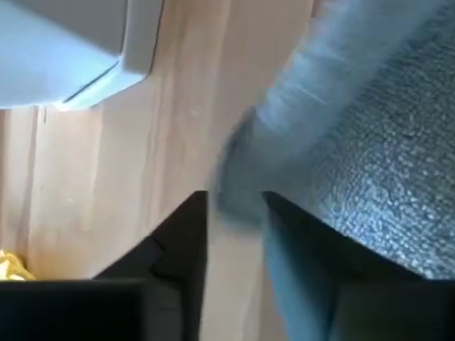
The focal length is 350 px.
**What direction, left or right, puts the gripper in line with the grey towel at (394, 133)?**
right

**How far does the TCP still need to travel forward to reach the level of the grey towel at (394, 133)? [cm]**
about 2.9 cm

